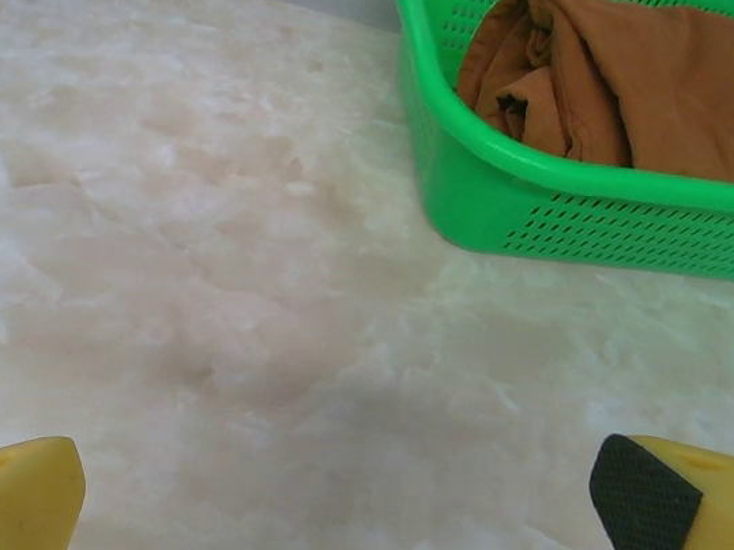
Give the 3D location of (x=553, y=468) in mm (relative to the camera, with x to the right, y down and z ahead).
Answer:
(85, 89, 250)

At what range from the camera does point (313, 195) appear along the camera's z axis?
0.31 meters

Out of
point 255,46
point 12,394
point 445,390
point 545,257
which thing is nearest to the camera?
point 12,394

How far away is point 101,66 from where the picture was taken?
13.16 inches

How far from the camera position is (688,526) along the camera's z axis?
76 mm

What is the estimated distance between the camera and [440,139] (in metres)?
0.26

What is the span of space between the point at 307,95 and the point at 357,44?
0.09 metres

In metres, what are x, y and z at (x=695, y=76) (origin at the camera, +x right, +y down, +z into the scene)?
(0.184, -0.111, 0.303)

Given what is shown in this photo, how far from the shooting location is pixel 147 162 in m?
0.30

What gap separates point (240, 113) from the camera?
0.34 m

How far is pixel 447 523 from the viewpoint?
22.3cm

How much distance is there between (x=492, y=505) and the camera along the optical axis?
0.23 metres

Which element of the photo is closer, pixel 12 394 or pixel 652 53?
pixel 12 394

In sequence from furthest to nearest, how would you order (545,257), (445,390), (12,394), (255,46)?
(255,46), (545,257), (445,390), (12,394)

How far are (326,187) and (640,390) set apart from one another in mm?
207

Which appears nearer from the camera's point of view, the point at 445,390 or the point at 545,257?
the point at 445,390

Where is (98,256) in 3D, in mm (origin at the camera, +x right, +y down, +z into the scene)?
(-130, -9, 253)

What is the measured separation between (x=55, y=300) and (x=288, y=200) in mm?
131

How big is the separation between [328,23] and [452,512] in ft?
1.24

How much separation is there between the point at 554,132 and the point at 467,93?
9.8cm

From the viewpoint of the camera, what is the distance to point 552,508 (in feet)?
0.78

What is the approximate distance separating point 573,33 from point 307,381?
0.700 feet

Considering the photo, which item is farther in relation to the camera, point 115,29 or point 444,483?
point 115,29
